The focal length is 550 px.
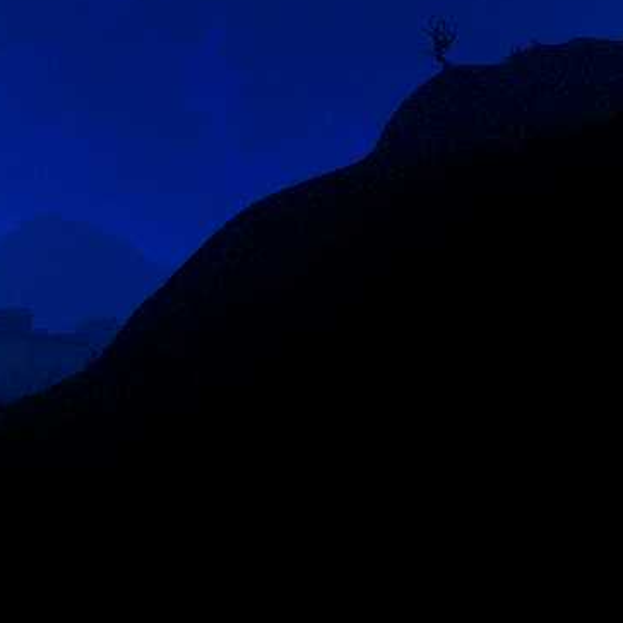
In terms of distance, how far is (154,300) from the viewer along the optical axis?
2325cm

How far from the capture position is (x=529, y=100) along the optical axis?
2784 cm

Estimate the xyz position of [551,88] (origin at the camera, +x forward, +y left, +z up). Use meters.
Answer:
(28.25, -12.39, 11.54)

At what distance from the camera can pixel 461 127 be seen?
2852 cm

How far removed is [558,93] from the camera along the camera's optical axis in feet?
91.3

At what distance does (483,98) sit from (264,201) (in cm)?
1341

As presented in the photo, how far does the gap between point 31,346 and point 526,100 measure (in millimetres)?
61617

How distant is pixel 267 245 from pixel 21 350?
2276 inches

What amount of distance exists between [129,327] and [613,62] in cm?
2855

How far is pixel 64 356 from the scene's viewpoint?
7158 centimetres

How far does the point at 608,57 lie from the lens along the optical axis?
98.4 feet

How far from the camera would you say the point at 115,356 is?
68.5 feet

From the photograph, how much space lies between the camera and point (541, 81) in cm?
2897

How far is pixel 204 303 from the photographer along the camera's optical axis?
19984mm

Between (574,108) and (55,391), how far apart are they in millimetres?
26252

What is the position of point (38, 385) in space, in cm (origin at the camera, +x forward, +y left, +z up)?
(6765, 3414, -935)

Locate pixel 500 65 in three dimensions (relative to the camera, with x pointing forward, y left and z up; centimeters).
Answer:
(3186, -1120, 1450)
